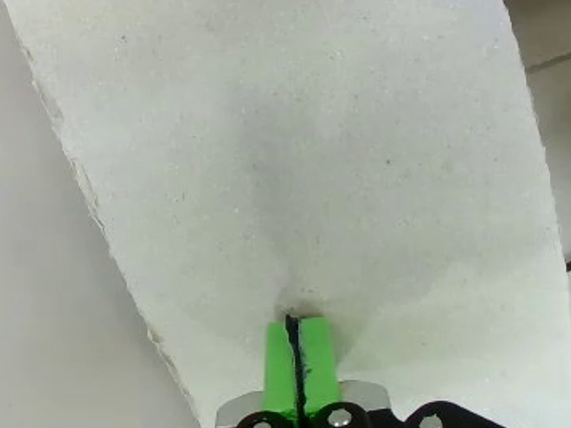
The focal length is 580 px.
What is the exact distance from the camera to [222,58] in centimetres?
13.1

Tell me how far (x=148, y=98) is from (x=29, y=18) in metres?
0.038

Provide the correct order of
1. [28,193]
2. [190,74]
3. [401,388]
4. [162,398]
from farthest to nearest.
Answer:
[162,398]
[28,193]
[401,388]
[190,74]

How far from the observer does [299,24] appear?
12.7cm

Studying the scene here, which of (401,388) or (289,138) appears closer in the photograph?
(289,138)

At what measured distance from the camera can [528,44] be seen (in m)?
0.223

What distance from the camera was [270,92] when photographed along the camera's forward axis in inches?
5.23

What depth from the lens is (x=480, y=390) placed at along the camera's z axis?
0.155 metres

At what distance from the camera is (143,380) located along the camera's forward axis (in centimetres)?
28.6

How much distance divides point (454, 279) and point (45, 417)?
257 millimetres

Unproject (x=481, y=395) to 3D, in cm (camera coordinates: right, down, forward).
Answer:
(5.7, 5.2, 15.6)

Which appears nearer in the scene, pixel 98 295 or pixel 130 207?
pixel 130 207

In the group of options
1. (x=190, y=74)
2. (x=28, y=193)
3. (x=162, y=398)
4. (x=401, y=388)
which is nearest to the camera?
(x=190, y=74)

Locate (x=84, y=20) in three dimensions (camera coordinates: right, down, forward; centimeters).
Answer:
(-4.9, -4.7, 13.1)

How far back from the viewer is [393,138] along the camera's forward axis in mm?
134

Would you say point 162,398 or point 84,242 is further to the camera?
point 162,398

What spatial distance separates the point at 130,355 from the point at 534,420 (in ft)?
0.642

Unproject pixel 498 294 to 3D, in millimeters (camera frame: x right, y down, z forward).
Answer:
(55, 21, 144)

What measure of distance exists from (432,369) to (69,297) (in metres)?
0.186

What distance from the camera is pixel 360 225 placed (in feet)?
0.464

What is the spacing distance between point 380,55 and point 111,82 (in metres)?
0.065

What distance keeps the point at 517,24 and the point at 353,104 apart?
0.130 metres

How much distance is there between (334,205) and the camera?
14.1cm
